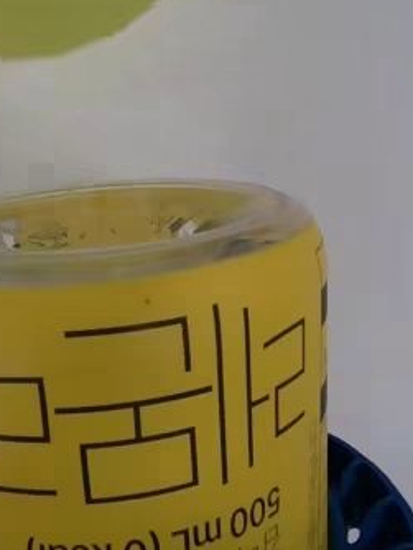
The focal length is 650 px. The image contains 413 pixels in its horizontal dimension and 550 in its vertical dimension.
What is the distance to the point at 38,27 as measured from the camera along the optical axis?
0.22 m

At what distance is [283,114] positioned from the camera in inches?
9.67

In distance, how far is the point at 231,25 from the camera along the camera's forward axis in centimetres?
25.0

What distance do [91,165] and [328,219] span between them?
90 mm

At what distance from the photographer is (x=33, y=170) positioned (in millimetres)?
242

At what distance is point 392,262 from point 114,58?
13.0 centimetres

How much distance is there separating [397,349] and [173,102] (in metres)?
0.12

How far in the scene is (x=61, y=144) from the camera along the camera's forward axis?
0.24 m

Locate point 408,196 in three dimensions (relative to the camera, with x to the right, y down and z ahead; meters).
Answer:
(0.072, -0.029, 0.241)

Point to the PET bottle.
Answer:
(101, 381)

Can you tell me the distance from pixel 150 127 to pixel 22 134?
5.0 centimetres

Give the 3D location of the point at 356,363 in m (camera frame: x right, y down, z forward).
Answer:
(0.051, 0.030, 0.234)

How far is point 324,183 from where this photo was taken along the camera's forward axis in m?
0.24

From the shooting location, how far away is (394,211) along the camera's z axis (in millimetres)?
241

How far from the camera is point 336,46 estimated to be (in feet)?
0.82
